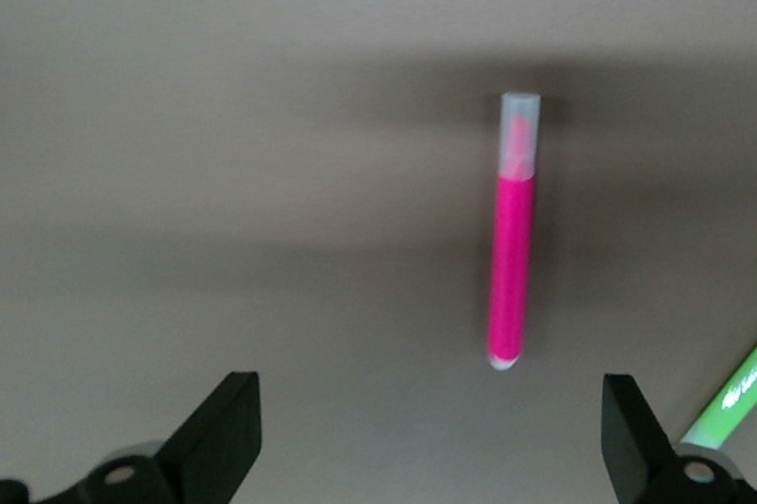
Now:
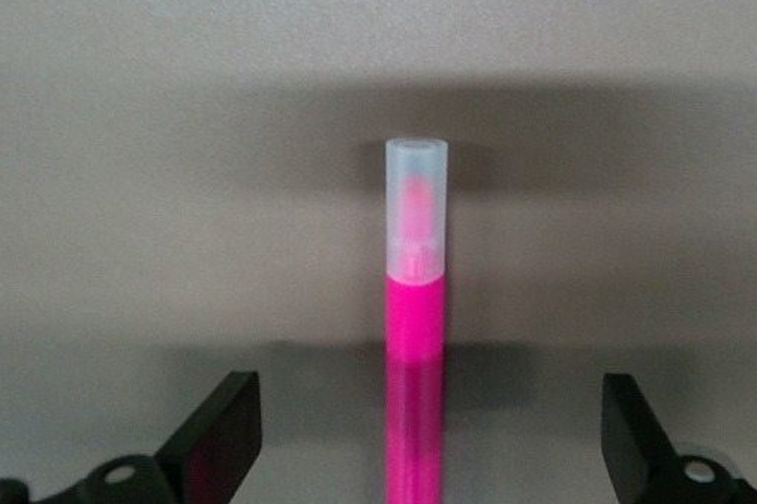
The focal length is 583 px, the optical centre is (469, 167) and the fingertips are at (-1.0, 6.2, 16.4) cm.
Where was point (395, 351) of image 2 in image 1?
[502, 223]
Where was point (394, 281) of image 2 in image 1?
[503, 178]
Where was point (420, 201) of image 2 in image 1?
[523, 131]
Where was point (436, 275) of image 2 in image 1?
[530, 175]
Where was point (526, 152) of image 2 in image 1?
[586, 101]
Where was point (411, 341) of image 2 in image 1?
[513, 216]
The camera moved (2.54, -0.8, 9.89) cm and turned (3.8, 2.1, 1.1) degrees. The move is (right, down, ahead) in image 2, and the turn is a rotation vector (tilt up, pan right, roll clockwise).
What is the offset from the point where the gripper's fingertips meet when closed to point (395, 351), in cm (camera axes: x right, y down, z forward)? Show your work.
Same point in image 1: (502, 223)
Lens distortion: small
Corrected for the turn = (502, 223) rotated by (-3.8, -2.1, -1.1) degrees = (482, 262)
Shift in y = 262 - 351 = -89 px
Pixels from centre = 262 - 167 = 95 px
Depth = (focal length * move down - pixels from centre * move ahead) / shift = (583 * (-0.8) - 95 * 9.89) / (-89) = (-466.4 - 939.55) / (-89) = -1405.95 / (-89) = 15.8 cm
Right of the camera = (x - centre x) * depth / focal length = (395 - 469) * 15.8 / 583 = -2.0 cm
Down from the camera = (y - centre y) * depth / focal length = (351 - 167) * 15.8 / 583 = 5.0 cm
Offset = (right, down, depth) - fingertips = (-2.0, 5.0, 15.8) - (-1.0, 6.2, 16.4) = (-1.0, -1.2, -0.6) cm
If I closed now, would that point be between the fingertips? maybe
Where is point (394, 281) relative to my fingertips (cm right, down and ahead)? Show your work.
Same point in image 1: (503, 178)
Lens distortion: small
Corrected for the turn = (503, 178) rotated by (-3.8, -2.1, -1.1) degrees = (482, 216)
Shift in x = 482 - 394 = 88 px
Pixels from centre = 482 - 469 = 13 px
Depth = (focal length * move right - pixels from centre * move ahead) / shift = (583 * 2.54 - 13 * 9.89) / 88 = (1480.82 - 128.57) / 88 = 1352.25 / 88 = 15.4 cm
Right of the camera = (x - centre x) * depth / focal length = (394 - 469) * 15.4 / 583 = -2.0 cm
Down from the camera = (y - centre y) * depth / focal length = (281 - 167) * 15.4 / 583 = 3.0 cm
Offset = (right, down, depth) - fingertips = (-2.0, 3.0, 15.4) - (-1.0, 6.2, 16.4) = (-1.0, -3.2, -1.0) cm
If I closed now, would that point be between the fingertips? no
